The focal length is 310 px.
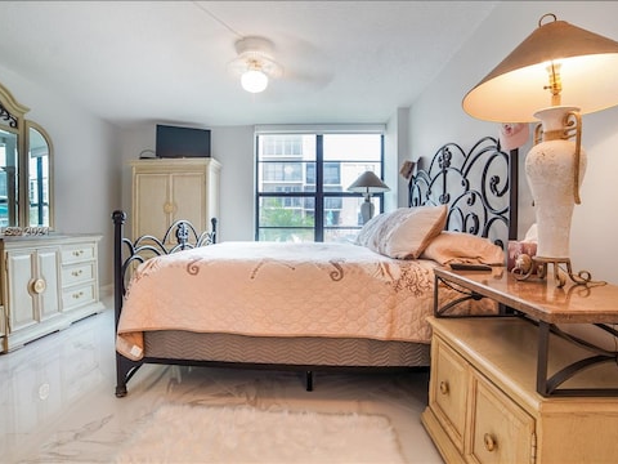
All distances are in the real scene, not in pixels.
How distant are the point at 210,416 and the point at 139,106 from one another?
3348 millimetres

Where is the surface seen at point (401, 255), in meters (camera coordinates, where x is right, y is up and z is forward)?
(0.48, -0.13, 1.65)

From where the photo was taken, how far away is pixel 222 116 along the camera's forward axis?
382 centimetres

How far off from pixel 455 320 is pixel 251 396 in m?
1.08

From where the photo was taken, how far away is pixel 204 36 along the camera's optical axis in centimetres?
211

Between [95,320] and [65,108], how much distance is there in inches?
88.8

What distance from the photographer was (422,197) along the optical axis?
299 centimetres

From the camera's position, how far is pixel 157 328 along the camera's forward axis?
151cm

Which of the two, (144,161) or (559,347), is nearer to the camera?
(559,347)

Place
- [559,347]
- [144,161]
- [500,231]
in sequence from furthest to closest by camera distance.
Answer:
[144,161]
[500,231]
[559,347]

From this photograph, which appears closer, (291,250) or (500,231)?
(500,231)

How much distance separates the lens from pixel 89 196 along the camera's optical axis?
3.63m

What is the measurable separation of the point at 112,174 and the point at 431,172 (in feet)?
13.0

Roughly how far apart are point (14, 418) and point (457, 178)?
293cm

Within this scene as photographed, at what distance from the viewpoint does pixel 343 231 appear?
439 cm

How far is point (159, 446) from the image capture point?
123 cm

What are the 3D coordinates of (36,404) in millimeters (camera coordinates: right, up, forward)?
(-1387, -875, 1523)

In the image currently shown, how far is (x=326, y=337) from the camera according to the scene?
150 centimetres

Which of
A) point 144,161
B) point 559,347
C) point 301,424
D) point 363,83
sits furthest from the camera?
point 144,161

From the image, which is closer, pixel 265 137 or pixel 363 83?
pixel 363 83

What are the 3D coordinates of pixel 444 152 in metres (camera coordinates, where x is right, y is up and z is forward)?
(1.05, 0.61, 2.47)

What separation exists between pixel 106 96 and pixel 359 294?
3.33 m

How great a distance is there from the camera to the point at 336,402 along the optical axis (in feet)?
5.26
